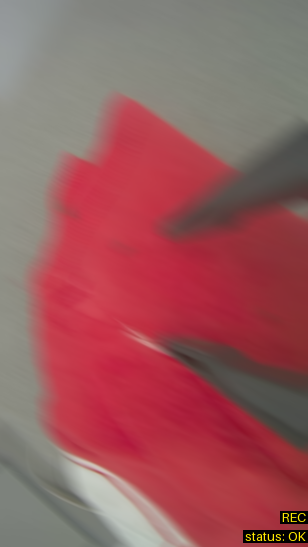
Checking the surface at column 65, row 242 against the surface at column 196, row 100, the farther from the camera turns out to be the surface at column 196, row 100.
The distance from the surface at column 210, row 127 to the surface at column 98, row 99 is 12.0 centimeters.
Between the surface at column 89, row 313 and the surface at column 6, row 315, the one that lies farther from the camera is the surface at column 6, row 315.
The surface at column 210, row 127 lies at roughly 18.9 centimeters from the camera.
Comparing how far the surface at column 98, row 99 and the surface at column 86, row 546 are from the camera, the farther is the surface at column 86, row 546.
